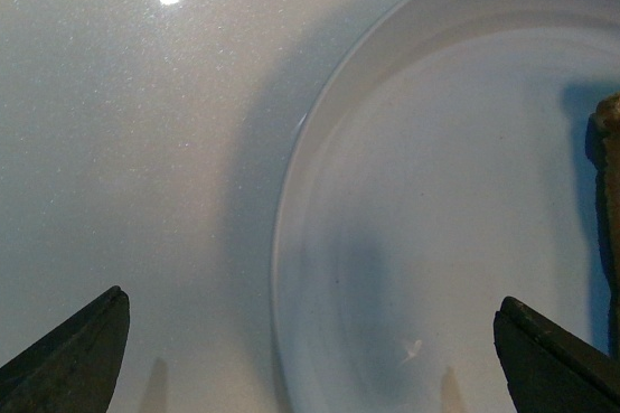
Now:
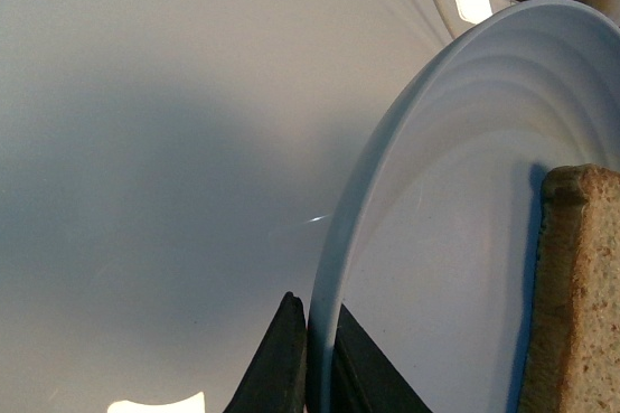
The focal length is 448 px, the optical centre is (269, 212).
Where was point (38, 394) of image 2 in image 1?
out of view
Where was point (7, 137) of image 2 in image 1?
out of view
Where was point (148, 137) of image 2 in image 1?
out of view
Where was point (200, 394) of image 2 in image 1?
out of view
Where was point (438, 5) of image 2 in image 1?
out of view
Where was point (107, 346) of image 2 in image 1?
out of view
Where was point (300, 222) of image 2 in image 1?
out of view
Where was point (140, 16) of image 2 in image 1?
out of view
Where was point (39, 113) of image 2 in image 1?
out of view
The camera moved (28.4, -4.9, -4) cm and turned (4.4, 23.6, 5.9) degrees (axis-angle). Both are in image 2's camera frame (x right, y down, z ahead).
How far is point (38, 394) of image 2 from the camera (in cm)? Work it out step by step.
Same point in image 1: out of view, so can't triangulate
Depth by eye ~ 26.4 cm
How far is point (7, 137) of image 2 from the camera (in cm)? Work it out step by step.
Same point in image 1: out of view, so can't triangulate
Depth by eye ~ 29.0 cm
